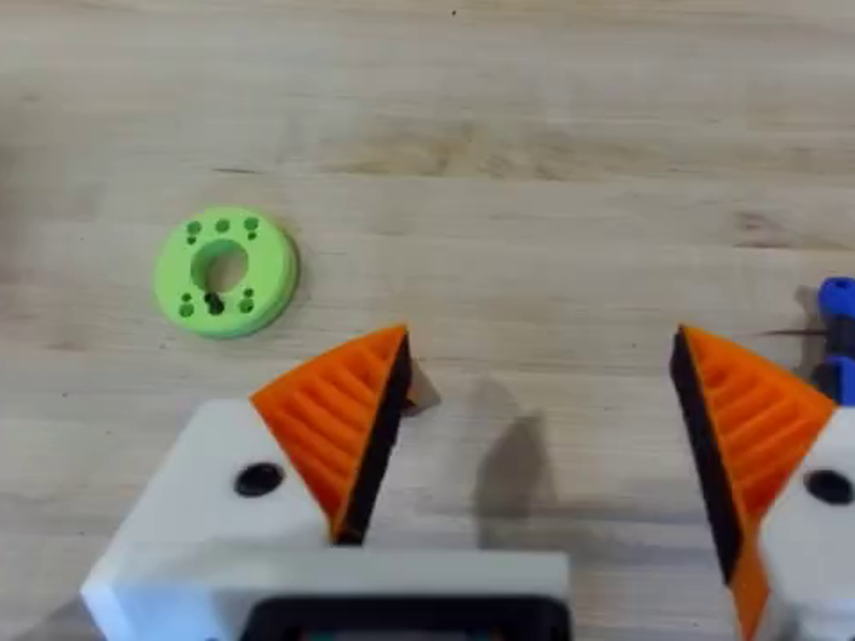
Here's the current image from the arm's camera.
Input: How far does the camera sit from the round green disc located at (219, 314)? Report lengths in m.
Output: Somewhere near 0.413 meters.
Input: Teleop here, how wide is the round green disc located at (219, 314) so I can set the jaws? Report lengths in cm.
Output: I'd put it at 9.0 centimeters.
